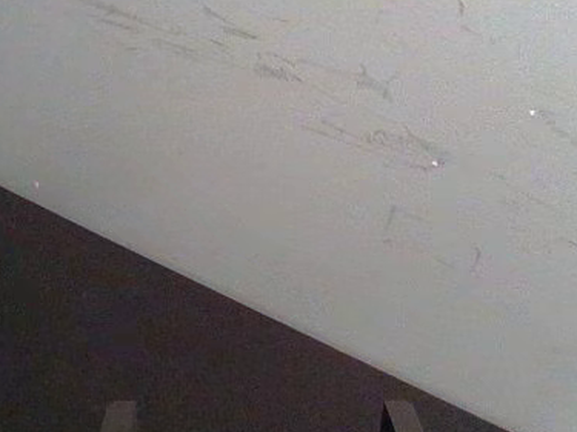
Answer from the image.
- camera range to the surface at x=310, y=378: 15.5 inches
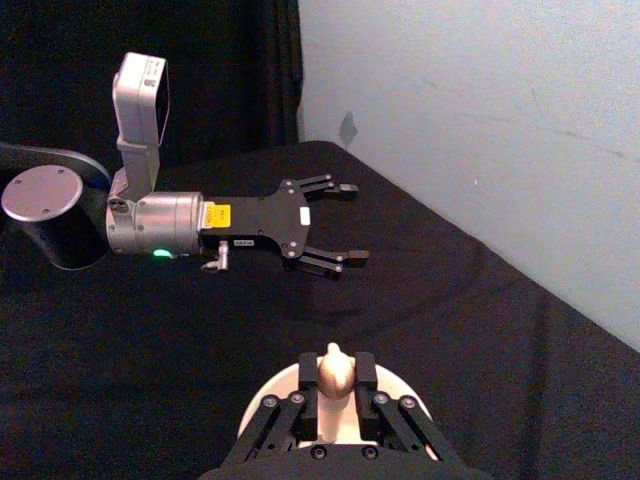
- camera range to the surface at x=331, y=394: 6.0 inches
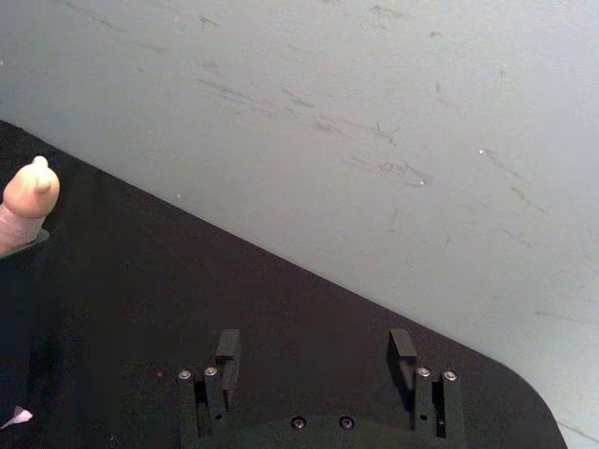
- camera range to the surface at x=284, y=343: 12.9 inches
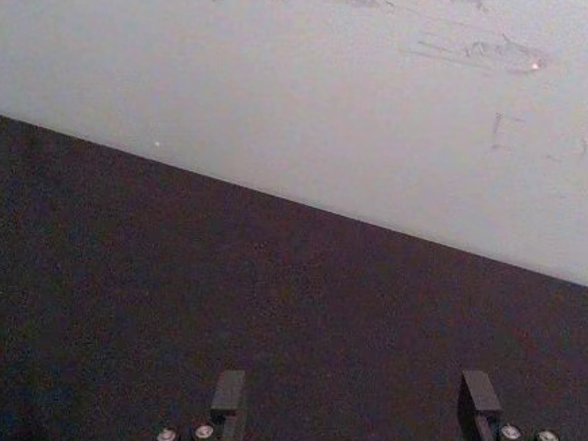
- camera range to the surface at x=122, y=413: 10.5 inches
